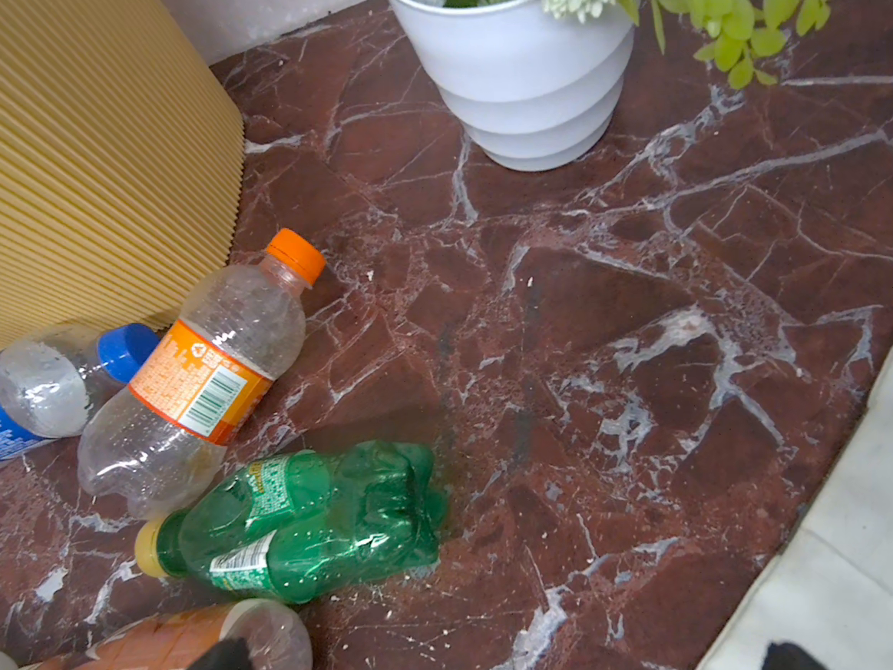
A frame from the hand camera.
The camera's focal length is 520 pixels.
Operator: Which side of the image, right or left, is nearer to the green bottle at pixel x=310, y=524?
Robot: left
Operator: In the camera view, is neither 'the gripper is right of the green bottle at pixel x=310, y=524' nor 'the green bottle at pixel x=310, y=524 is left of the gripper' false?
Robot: yes
